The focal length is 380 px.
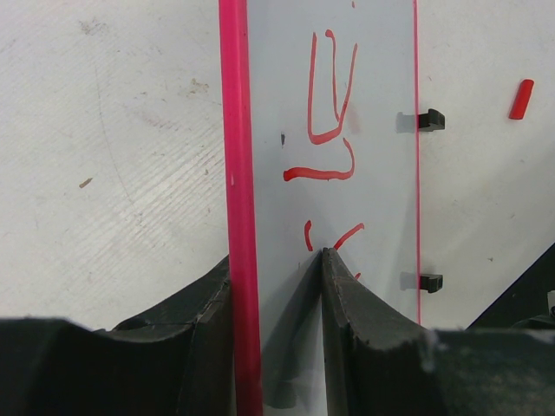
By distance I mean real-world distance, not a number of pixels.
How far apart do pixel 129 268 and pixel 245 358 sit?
0.261 meters

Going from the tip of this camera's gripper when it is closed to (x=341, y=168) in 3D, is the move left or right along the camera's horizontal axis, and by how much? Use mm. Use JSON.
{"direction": "right", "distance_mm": 24}

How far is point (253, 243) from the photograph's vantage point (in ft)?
0.331

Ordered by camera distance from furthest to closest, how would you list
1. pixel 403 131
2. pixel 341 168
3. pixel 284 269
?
pixel 403 131
pixel 341 168
pixel 284 269

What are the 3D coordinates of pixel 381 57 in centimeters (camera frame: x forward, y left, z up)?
(22.2, -6.3, 9.0)

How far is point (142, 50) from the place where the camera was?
1.065 feet

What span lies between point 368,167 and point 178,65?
0.699ft

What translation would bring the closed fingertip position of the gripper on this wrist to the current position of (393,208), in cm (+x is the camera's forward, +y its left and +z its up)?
(9.9, -7.4, 1.9)

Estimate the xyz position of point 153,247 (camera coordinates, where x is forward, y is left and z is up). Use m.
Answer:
(0.333, 0.107, -0.034)

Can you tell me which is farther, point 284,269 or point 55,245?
point 55,245

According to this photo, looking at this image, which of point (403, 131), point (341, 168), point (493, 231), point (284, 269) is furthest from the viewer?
point (493, 231)

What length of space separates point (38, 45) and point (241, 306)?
0.325 metres

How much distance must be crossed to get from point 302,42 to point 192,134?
0.220m

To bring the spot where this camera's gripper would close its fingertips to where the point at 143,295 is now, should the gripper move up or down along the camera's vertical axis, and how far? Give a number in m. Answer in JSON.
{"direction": "down", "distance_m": 0.057}

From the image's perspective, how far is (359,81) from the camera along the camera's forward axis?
184 mm

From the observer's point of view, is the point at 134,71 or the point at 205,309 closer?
the point at 205,309

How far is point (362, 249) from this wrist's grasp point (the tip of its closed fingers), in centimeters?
5.6

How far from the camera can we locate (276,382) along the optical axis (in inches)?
4.38

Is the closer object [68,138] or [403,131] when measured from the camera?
[403,131]

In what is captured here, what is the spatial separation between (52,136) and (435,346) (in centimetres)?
35.7

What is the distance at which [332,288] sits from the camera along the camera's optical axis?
0.323 ft

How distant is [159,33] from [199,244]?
184 millimetres

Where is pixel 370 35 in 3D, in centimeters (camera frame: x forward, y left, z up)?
(20.4, -5.1, 9.5)

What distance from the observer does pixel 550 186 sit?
1.228 feet

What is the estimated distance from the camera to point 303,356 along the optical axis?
13.0 centimetres

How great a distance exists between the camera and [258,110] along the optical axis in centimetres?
10.5

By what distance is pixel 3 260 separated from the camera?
32.0 centimetres
